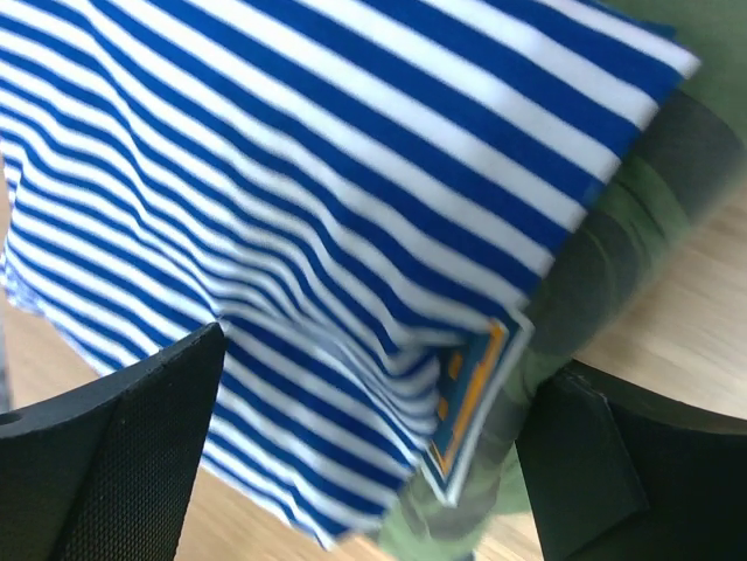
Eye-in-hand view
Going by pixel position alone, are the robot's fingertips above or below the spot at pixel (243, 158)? below
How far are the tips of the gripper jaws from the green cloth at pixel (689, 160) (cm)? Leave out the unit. 10.0
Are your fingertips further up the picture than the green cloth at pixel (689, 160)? no
